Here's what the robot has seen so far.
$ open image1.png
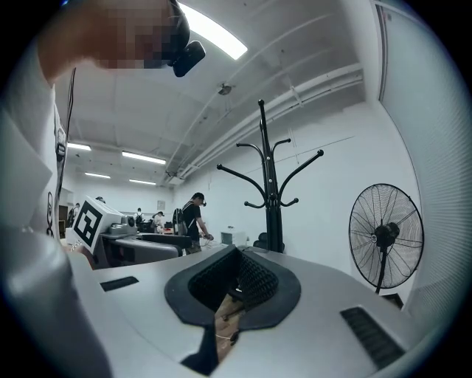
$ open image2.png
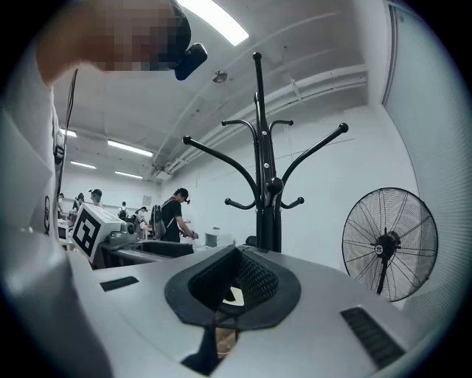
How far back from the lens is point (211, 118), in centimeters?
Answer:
213cm
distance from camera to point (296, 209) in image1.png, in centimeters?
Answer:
143cm
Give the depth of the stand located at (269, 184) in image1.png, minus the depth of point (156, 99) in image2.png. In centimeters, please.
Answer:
-134cm
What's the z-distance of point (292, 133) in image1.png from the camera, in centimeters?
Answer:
161cm
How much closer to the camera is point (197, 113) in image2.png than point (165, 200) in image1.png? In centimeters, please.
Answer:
288cm
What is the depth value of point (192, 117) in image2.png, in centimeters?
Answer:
236cm
